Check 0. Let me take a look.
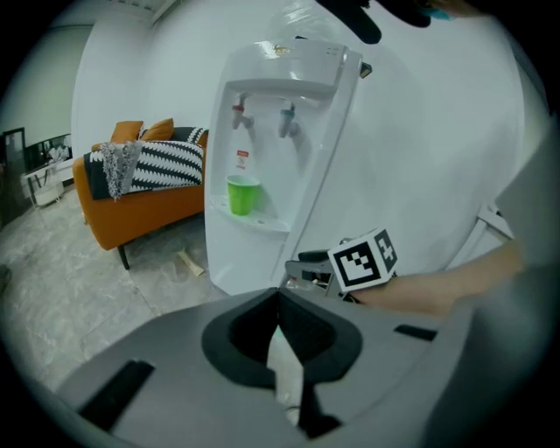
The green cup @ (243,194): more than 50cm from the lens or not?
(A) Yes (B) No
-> (B)
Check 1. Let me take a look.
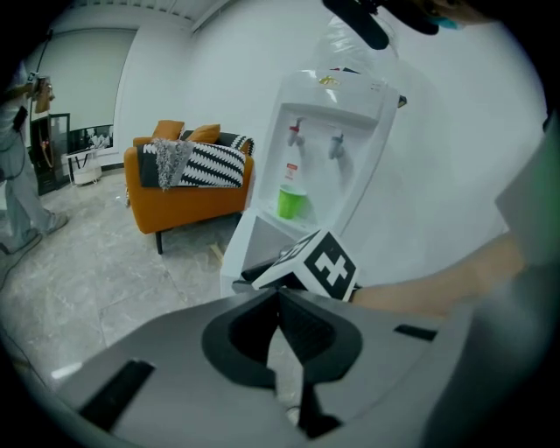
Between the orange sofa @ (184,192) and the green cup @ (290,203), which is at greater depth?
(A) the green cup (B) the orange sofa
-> (B)
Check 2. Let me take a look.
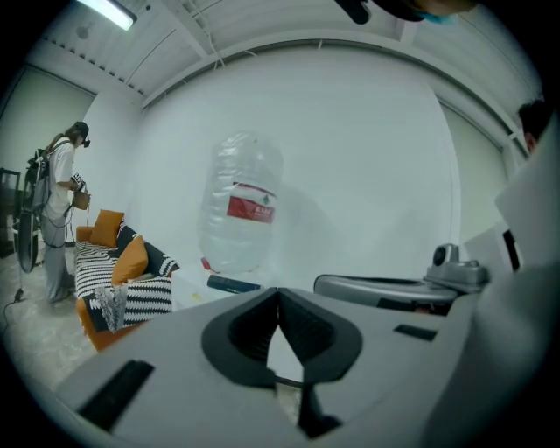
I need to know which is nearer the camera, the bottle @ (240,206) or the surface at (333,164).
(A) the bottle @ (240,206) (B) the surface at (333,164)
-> (A)
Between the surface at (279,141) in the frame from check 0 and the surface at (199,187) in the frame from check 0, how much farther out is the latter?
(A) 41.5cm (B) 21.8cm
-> (A)
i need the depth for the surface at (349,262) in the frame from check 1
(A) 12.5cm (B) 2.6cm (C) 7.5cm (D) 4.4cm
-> (A)
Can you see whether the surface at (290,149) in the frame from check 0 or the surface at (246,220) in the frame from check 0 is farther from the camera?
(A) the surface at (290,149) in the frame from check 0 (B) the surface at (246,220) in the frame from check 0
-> (B)
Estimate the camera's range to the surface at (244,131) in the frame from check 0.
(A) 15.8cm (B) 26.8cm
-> (B)
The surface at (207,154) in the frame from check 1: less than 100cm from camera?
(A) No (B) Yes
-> (B)
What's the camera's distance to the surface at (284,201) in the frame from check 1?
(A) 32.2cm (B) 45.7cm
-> (A)
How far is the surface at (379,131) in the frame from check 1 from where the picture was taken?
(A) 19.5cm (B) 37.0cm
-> (A)
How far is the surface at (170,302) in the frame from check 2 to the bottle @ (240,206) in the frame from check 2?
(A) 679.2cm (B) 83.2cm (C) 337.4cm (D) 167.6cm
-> (B)
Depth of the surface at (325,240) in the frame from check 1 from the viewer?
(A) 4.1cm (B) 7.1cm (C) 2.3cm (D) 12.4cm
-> (D)
